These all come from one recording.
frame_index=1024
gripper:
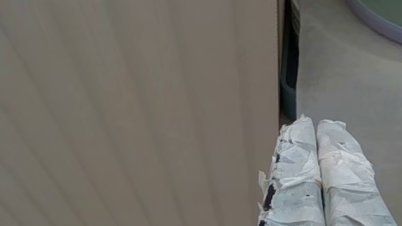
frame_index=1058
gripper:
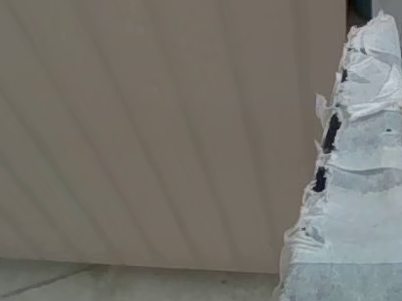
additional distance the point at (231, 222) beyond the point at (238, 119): 14.4 cm
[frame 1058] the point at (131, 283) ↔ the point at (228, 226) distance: 23.1 cm
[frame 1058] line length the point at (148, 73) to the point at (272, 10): 10.7 cm
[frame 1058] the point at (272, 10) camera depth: 35.8 cm
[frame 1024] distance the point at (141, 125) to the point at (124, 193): 11.8 cm
